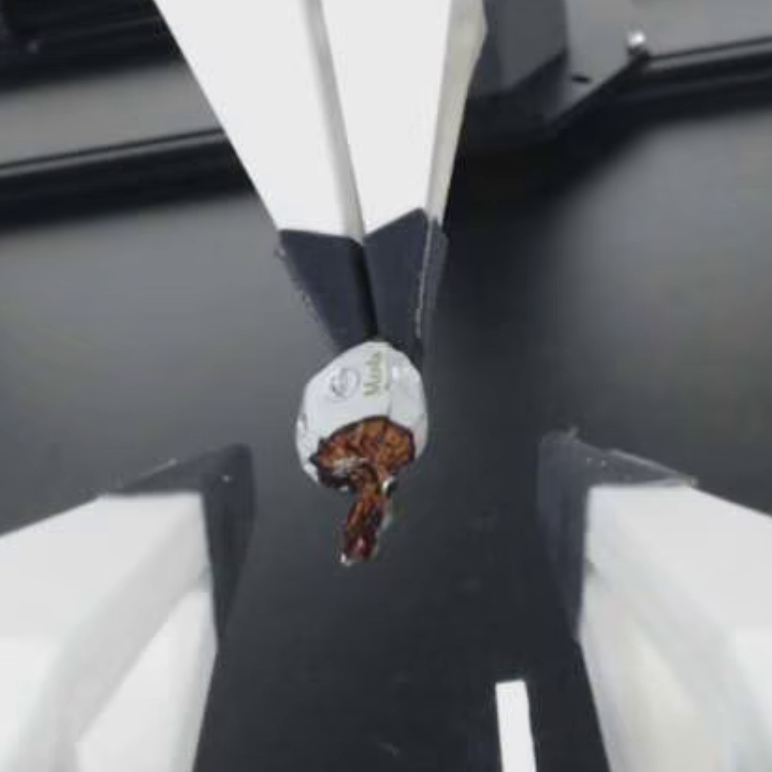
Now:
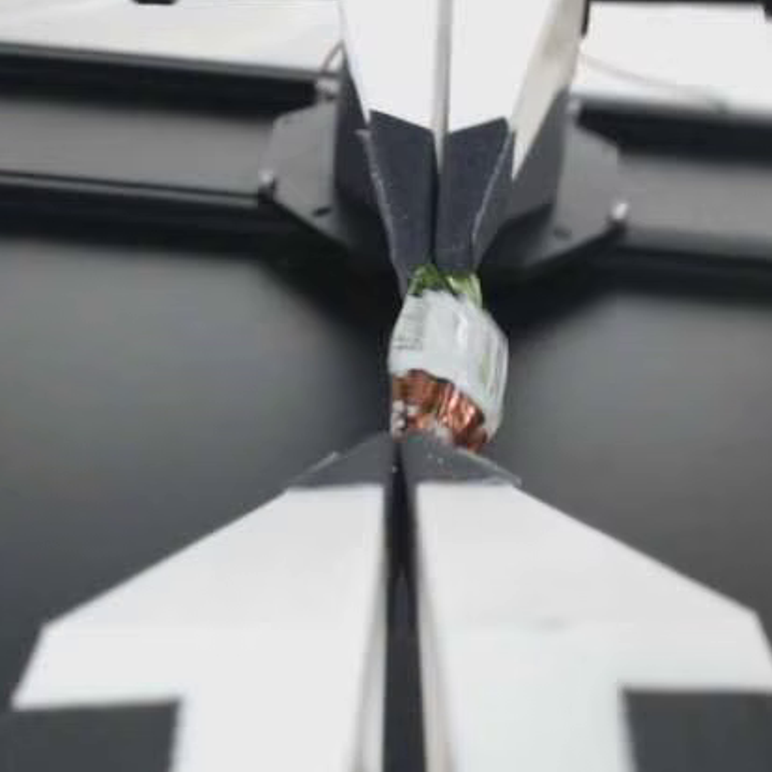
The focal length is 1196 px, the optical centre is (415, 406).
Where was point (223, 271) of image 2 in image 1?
[249, 205]
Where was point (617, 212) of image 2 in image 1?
[635, 43]
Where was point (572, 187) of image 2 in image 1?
[584, 29]
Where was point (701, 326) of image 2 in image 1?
[748, 137]
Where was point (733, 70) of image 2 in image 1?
out of view
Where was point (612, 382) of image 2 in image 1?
[663, 217]
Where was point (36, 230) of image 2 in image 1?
[61, 211]
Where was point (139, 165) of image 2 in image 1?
[147, 122]
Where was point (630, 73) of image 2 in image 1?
out of view
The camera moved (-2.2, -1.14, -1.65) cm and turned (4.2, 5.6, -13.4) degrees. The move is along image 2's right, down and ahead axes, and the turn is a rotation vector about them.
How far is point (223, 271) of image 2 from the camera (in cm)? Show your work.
In image 1: (249, 205)
Lens distortion: small
Corrected for the turn = (249, 205) rotated by (-4.2, -5.6, 13.4) degrees = (173, 244)
Parallax in x = 173 − 223 = -50 px
Pixels from centre = 173 − 415 = -242 px
Depth = (focal length × move right − pixels from centre × move ahead) / parallax = (1196 × (-2.2) − (-242) × (-1.65)) / (-50) = (-2631.2 − 399.3) / (-50) = -3030.5 / (-50) = 60.6 cm
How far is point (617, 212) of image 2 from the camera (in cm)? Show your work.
In image 1: (635, 43)
Lens distortion: small
Corrected for the turn = (635, 43) rotated by (-4.2, -5.6, 13.4) degrees = (579, 186)
Parallax in x = 579 − 617 = -38 px
Pixels from centre = 579 − 415 = 164 px
Depth = (focal length × move right − pixels from centre × move ahead) / parallax = (1196 × (-2.2) − 164 × (-1.65)) / (-38) = (-2631.2 − (-270.6)) / (-38) = -2360.6 / (-38) = 62.1 cm
